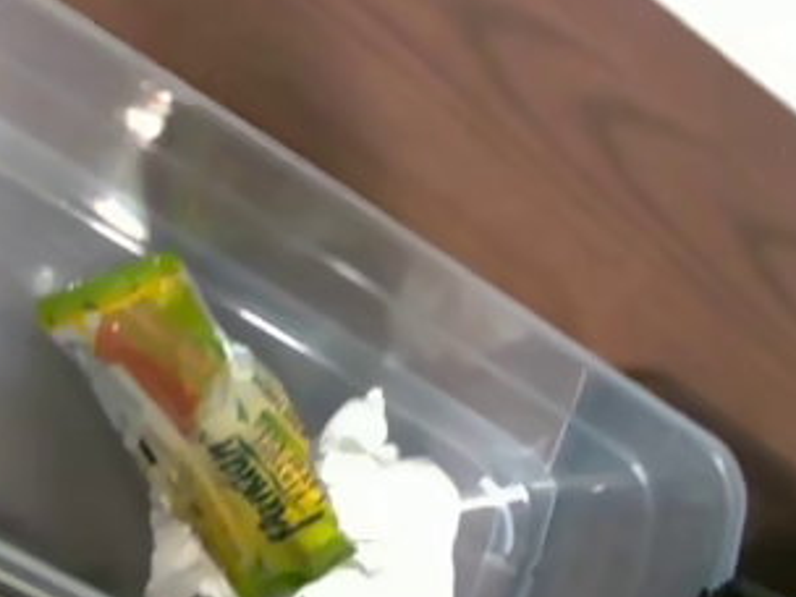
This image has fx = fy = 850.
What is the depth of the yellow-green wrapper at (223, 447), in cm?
29.6
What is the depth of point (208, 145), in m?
0.269
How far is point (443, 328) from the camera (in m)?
0.298
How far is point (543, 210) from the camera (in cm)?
41.6
